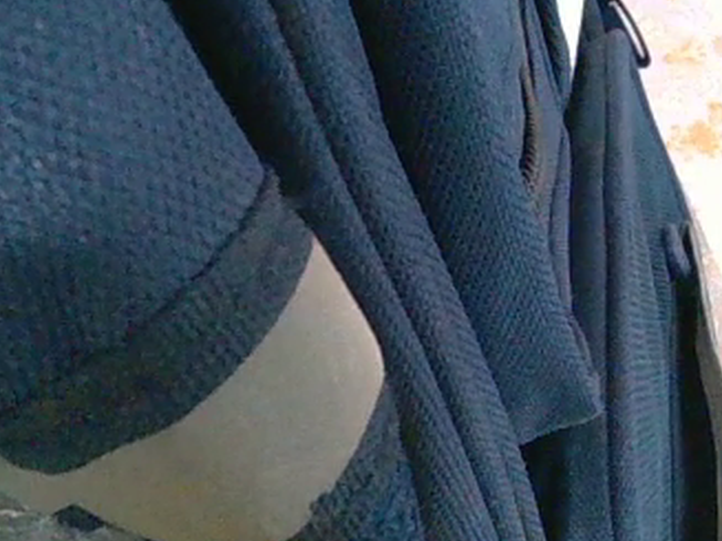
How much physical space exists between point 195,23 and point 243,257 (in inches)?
0.92

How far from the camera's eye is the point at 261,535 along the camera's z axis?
0.060m

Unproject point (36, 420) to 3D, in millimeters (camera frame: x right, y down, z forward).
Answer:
(-20, 9, 52)

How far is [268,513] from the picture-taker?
2.33 inches

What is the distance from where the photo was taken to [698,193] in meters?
0.592

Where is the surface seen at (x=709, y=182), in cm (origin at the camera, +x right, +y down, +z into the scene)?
(23.4, -5.9, 57.8)

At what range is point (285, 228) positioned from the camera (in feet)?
0.191

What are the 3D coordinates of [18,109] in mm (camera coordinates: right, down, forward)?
(-18, -9, 47)

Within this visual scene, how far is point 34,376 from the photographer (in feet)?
0.168

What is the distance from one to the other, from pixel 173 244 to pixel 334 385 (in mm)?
15

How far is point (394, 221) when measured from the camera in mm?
96

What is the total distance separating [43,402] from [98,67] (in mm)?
20

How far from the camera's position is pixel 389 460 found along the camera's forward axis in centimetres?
6.5

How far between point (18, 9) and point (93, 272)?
0.048 ft

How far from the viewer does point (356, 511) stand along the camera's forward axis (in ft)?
0.201

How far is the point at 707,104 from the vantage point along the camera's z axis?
0.520 m
